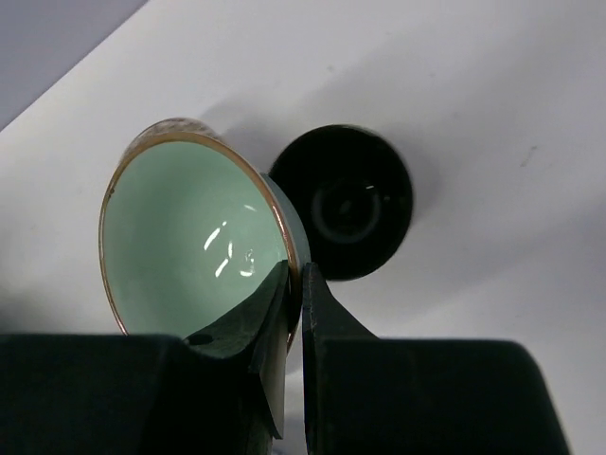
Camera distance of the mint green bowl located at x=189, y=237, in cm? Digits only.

20

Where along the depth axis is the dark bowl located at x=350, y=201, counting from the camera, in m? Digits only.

0.29

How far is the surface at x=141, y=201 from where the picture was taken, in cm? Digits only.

19

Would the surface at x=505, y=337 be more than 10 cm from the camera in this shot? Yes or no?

yes

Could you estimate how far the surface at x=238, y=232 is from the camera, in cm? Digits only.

19

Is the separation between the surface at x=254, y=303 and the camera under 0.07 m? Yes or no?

no

